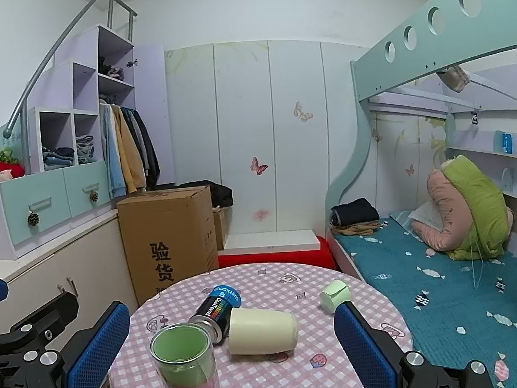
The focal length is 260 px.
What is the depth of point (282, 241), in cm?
176.2
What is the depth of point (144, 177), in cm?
153.2
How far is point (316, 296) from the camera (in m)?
0.548
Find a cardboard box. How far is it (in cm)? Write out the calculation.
Position in the image: (220, 214)
Endpoints: (219, 250), (221, 208)
Size in pixels = sqrt((221 - 219)^2 + (250 - 208)^2) = 42 px
True size ≈ 28.0 cm
Distance = focal length * true size / size in pixels = 260 * 28.0 / 42 = 173.3 cm
